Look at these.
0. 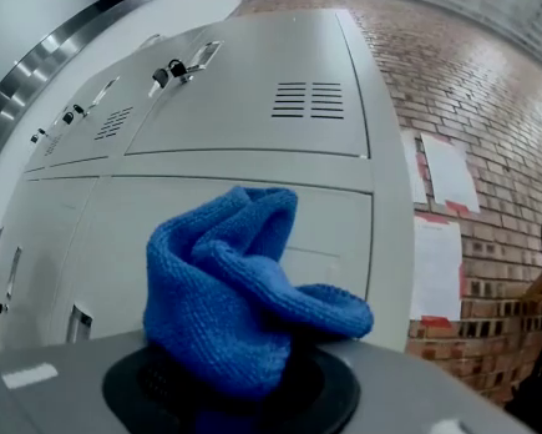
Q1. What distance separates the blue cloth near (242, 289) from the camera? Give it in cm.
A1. 6.1

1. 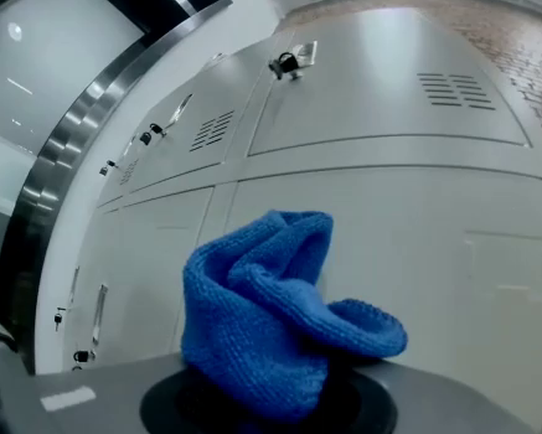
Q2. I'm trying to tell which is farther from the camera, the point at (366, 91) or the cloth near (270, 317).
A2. point at (366, 91)

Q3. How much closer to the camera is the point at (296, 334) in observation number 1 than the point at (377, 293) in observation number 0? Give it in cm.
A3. 4.7

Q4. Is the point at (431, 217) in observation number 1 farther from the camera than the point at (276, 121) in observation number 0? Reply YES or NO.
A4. NO

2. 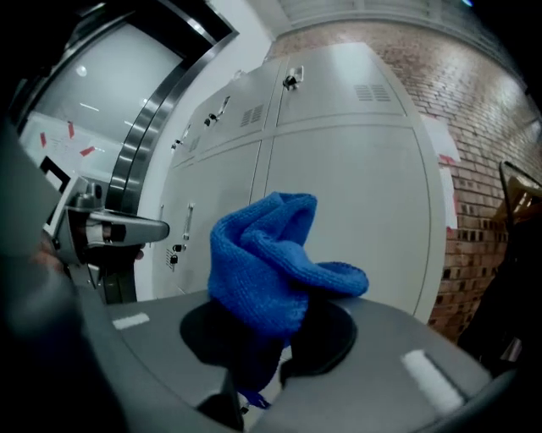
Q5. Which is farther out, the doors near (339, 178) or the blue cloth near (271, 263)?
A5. doors

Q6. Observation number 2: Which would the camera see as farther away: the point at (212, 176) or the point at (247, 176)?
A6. point at (212, 176)

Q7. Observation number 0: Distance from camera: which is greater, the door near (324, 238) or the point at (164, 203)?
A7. point at (164, 203)

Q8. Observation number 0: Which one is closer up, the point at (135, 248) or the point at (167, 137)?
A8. point at (135, 248)

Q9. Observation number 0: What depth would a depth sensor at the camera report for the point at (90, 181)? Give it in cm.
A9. 17.6

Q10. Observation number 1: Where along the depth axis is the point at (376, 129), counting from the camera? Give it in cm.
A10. 13.7

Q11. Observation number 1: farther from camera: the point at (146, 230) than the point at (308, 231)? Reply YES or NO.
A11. YES

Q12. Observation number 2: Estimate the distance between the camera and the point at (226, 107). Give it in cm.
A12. 37.6

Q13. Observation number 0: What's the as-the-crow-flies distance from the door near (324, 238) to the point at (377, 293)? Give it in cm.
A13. 4.6

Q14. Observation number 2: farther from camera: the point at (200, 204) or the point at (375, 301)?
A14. point at (200, 204)

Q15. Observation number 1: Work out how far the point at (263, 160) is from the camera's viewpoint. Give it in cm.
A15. 17.6

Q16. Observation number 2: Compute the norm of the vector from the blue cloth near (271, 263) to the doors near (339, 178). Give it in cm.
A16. 16.8

